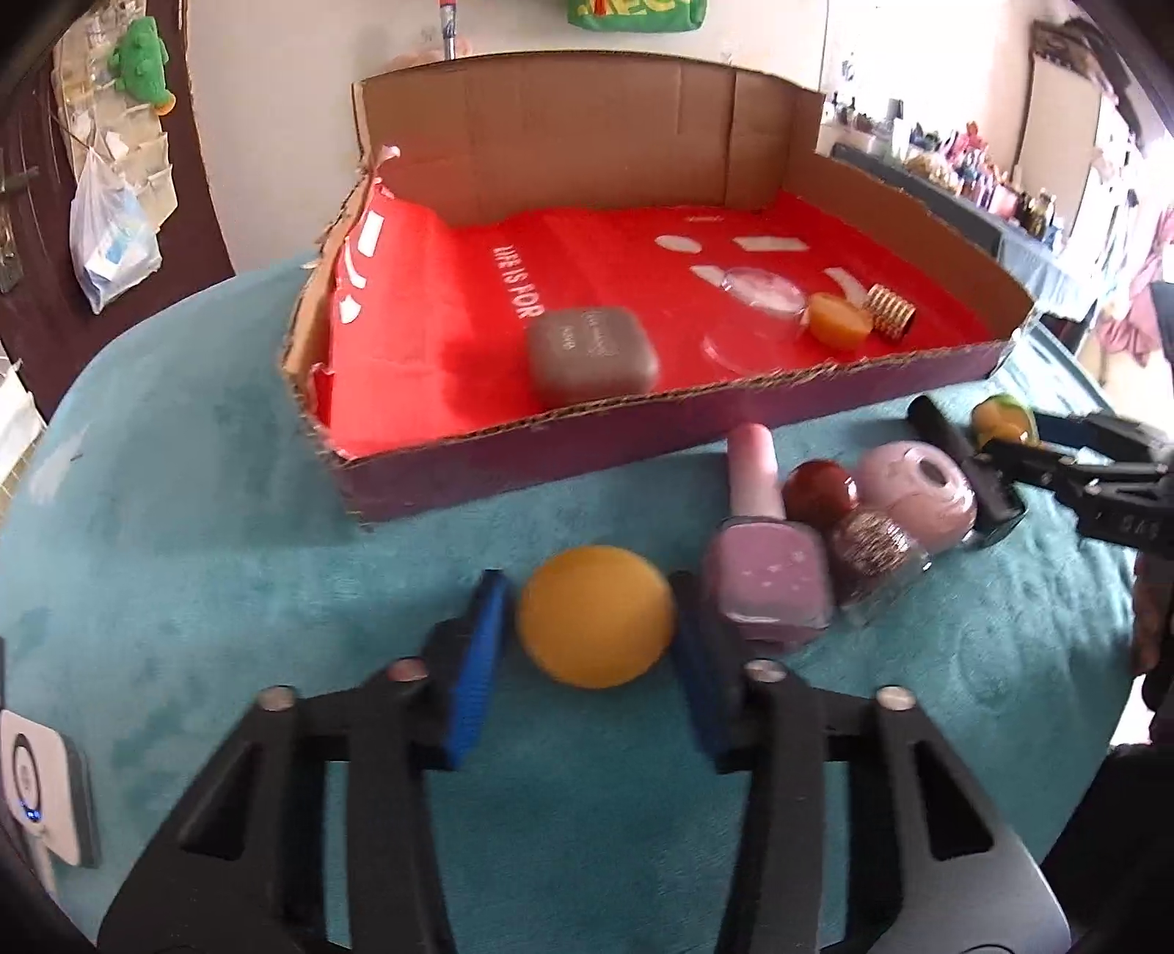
Using the camera axes x right, y down, z forward, what are the x, y, z coordinates of the pink polish bottle in mm?
47, 29, 108
What translation vector, in mm, points from the camera to the orange ball? Axes: x right, y down, z forward.
3, 33, 98
